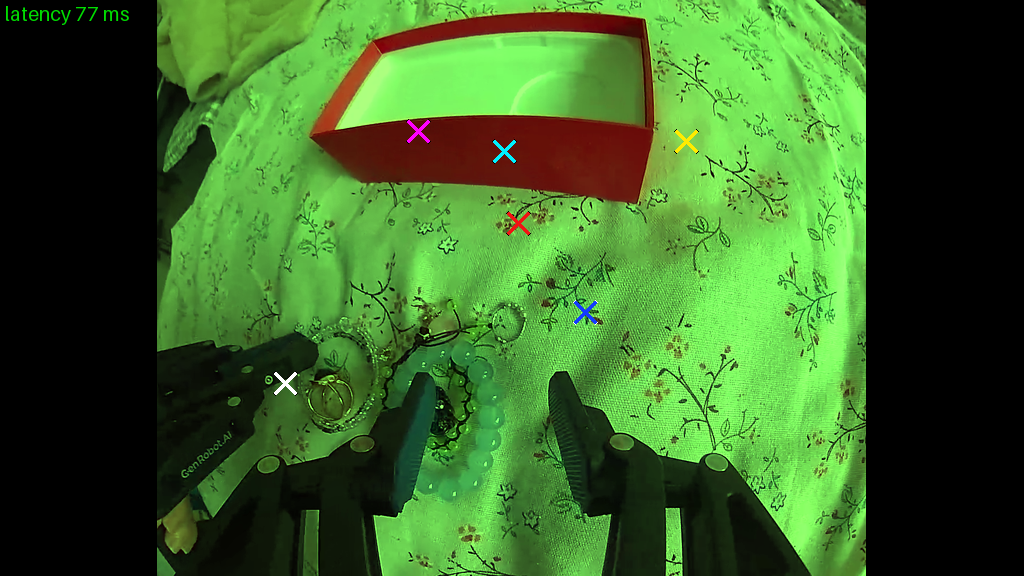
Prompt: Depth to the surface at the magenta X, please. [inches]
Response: 5.4

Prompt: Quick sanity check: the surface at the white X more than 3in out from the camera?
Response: yes

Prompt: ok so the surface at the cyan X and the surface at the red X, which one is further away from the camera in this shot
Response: surface at the red X

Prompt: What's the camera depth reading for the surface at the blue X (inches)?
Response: 5.6

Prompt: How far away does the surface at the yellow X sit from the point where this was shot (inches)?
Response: 6.1

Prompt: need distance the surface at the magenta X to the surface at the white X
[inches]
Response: 6.8

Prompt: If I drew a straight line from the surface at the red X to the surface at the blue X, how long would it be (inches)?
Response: 2.2

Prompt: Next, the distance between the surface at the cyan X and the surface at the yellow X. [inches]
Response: 4.2

